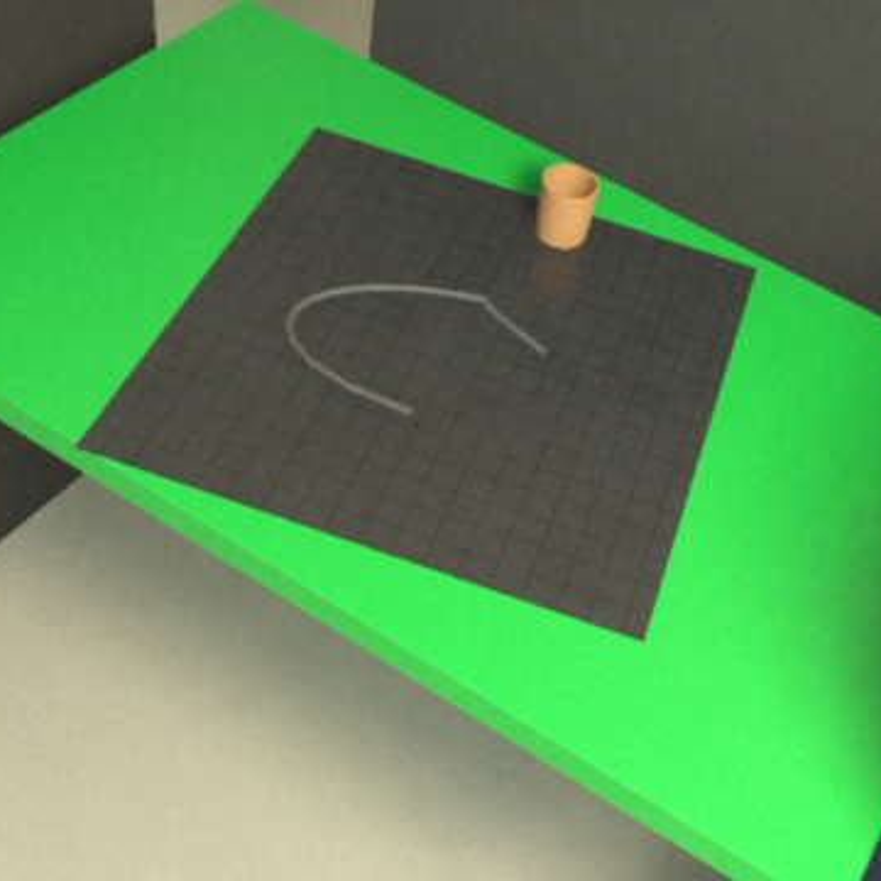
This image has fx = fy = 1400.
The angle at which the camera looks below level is 48 deg.
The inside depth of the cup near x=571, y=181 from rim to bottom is 1.9 inches.
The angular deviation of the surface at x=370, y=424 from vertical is 90 deg.
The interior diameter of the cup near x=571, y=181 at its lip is 1.7 inches.
